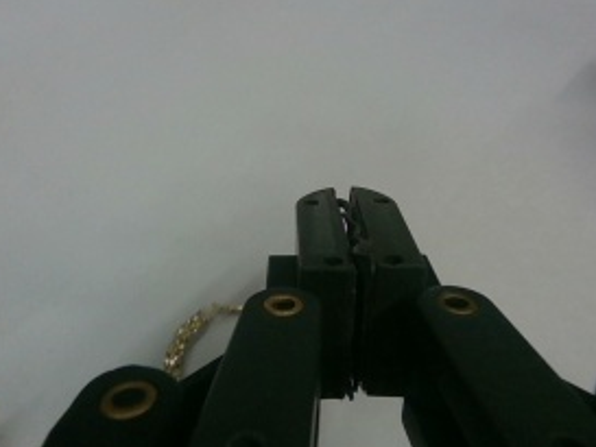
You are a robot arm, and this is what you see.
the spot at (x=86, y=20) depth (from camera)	0.225 metres
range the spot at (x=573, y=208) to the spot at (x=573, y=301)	0.043 metres
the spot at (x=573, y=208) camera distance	0.191 metres
